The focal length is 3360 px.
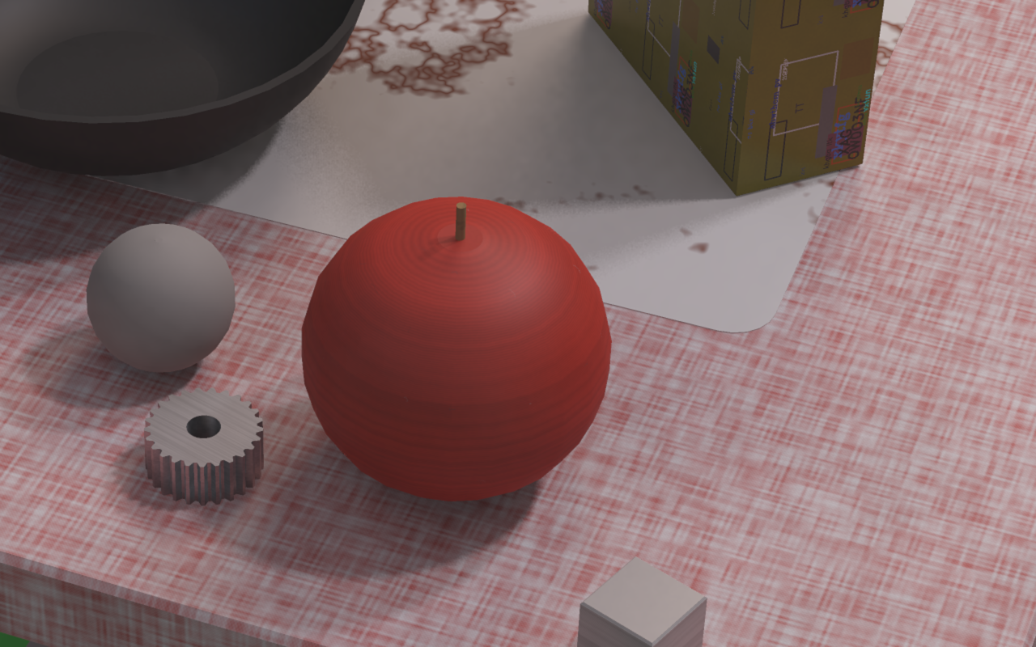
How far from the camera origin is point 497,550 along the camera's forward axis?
0.86 m

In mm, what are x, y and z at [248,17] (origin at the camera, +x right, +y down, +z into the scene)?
(-82, -93, 1017)

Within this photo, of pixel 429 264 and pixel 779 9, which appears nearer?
pixel 429 264

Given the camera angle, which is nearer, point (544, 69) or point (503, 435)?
point (503, 435)

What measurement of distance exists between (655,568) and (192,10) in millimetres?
287

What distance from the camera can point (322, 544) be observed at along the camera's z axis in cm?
85.8

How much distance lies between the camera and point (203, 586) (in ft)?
2.77

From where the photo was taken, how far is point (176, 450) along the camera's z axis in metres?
0.86

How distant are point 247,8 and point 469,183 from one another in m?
0.10

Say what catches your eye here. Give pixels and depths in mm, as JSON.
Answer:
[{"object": "ball", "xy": [160, 298], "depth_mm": 880}]

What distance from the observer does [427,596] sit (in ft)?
2.77

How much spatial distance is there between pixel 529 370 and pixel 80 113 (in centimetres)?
21.9

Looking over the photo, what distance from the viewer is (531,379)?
32.64 inches

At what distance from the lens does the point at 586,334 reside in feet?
2.76

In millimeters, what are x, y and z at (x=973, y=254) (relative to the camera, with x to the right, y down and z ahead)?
(130, -20, 960)

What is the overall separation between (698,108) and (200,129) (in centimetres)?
15.2

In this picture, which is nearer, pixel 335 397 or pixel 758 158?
pixel 335 397

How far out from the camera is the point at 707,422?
90.0 cm
